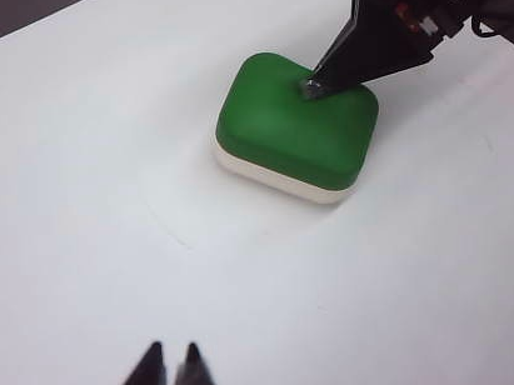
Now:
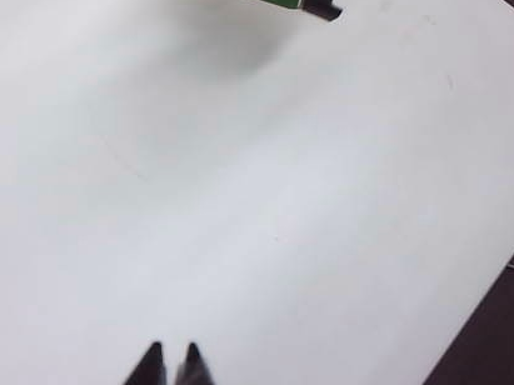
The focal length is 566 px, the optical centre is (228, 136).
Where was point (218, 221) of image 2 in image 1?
[261, 290]
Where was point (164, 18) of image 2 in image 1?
[205, 89]
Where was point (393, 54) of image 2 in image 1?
[429, 118]
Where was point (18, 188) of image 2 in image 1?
[69, 257]
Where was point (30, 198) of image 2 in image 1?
[81, 267]
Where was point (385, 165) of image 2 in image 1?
[427, 231]
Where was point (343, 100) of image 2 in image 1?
[381, 165]
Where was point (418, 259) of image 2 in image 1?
[465, 328]
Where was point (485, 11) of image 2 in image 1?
out of view
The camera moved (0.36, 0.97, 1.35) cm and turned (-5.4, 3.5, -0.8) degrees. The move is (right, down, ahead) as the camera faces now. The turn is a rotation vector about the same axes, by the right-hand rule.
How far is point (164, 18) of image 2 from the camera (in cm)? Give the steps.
Same point in image 1: (205, 89)
Lens distortion: small
With the camera's turn undone = (205, 89) rotated by (5.4, -3.5, 0.8) degrees = (171, 34)
Shift in y = 34 - 18 = 16 px
Pixels from centre = 34 - 136 = -102 px
Depth = (focal length · move down - pixels from centre · move ahead) / shift = (566 · 0.97 - (-102) · 1.35) / 16 = (549.02 - (-137.7)) / 16 = 686.72 / 16 = 42.9 cm
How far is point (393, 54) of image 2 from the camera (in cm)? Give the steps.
Same point in image 1: (429, 118)
Lens distortion: small
With the camera's turn undone = (429, 118) rotated by (5.4, -3.5, 0.8) degrees = (393, 68)
Shift in y = 68 - 54 = 14 px
Pixels from centre = 68 - 136 = -68 px
Depth = (focal length · move down - pixels from centre · move ahead) / shift = (566 · 0.97 - (-68) · 1.35) / 14 = (549.02 - (-91.8)) / 14 = 640.82 / 14 = 45.8 cm
